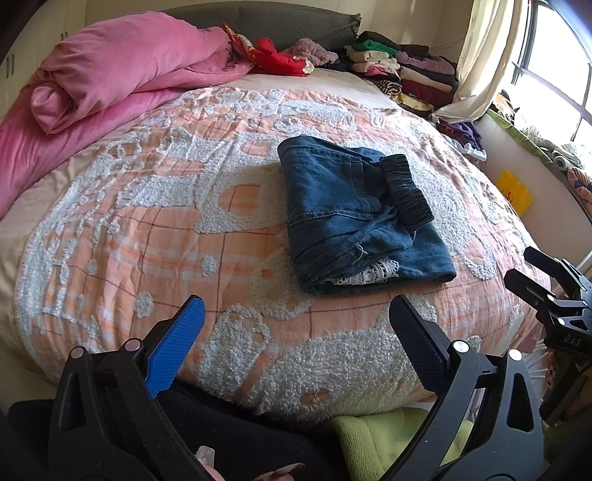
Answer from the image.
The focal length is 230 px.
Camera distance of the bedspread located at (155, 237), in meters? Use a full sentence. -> The bedspread located at (155, 237) is at a depth of 0.197 meters.
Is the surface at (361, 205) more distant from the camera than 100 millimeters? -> yes
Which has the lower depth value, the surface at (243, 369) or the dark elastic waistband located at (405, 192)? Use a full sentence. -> Between the surface at (243, 369) and the dark elastic waistband located at (405, 192), the lens is nearest to the surface at (243, 369).
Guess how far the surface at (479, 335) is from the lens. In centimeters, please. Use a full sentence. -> The distance between the lens and the surface at (479, 335) is 19.5 centimeters.
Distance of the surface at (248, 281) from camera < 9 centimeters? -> no
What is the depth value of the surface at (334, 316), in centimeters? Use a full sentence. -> The z-distance from the camera to the surface at (334, 316) is 18.7 centimeters.
